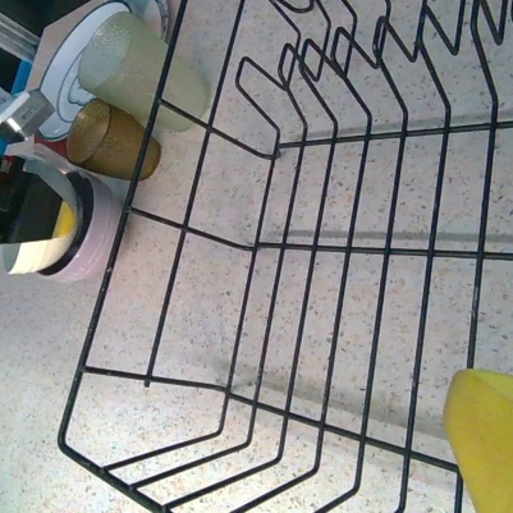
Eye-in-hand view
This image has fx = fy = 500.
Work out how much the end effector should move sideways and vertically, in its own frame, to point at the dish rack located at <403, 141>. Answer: 146 mm to the right, 36 mm down
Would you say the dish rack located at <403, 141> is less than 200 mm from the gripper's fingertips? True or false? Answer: false
